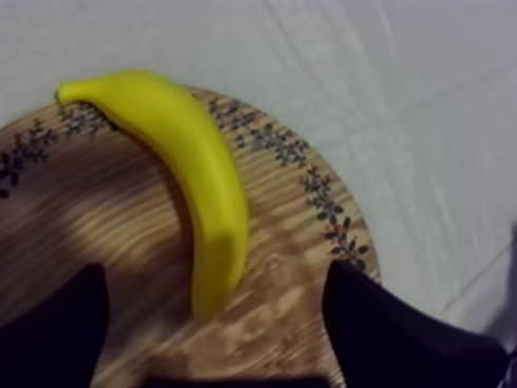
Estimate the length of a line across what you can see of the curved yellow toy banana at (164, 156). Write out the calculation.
Actual span: about 13.6 cm
Edges: (111, 73), (241, 277)
Span in the image = sqrt((241 - 111)^2 + (277 - 73)^2) = 242 px
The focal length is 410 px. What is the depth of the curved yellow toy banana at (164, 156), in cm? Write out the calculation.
Distance = focal length * actual span / span in the image = 410 * 13.6 / 242 = 23.0 cm
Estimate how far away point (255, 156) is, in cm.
25.4
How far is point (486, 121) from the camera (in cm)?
33.0
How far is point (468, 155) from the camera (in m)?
0.32
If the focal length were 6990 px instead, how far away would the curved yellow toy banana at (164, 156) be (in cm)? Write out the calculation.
Distance = focal length * actual span / span in the image = 6990 * 13.6 / 242 = 392.8 cm
